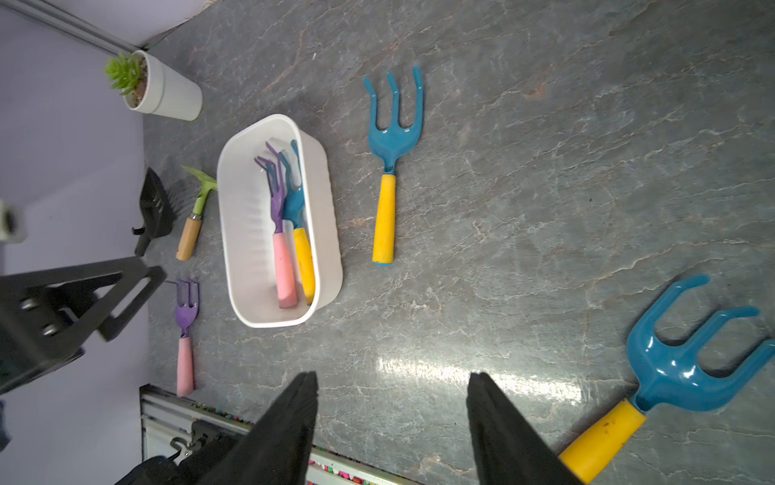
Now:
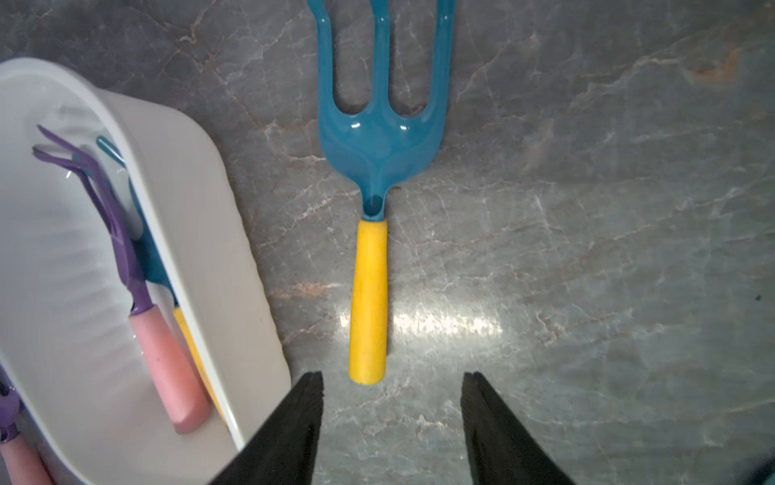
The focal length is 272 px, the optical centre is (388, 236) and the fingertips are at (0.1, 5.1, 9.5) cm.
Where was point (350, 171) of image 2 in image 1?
[380, 155]
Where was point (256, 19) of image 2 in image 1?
[348, 99]
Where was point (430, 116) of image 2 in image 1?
[414, 127]
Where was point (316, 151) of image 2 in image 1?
[367, 150]
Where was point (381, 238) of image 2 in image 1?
[392, 182]
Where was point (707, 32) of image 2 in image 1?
[529, 78]
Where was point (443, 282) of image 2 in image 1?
[424, 210]
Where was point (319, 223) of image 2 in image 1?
[365, 185]
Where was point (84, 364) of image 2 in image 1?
[247, 260]
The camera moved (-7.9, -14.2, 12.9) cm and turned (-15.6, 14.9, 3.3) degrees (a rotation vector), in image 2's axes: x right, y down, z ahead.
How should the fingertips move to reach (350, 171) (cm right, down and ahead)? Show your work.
Same point in image 1: (380, 155)
Lens distortion: small, but non-square pixels can throw off triangulation
Depth by eye ≈ 15.3 cm
Right of the camera ≈ -2.2 cm
Down from the camera ≈ -3.4 cm
Offset = (right, down, depth) - fingertips = (-2.2, -3.4, 15.3) - (0.1, 5.1, 9.5) = (-2.3, -8.5, 5.8) cm
Between the fingers? no
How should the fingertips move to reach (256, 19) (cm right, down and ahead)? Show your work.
Same point in image 1: (348, 99)
Lens distortion: small, but non-square pixels can throw off triangulation
Depth by eye ≈ 15.3 cm
Right of the camera ≈ -7.5 cm
Down from the camera ≈ -11.4 cm
Offset = (right, down, depth) - fingertips = (-7.5, -11.4, 15.3) - (0.1, 5.1, 9.5) = (-7.6, -16.5, 5.8) cm
Between the fingers? no
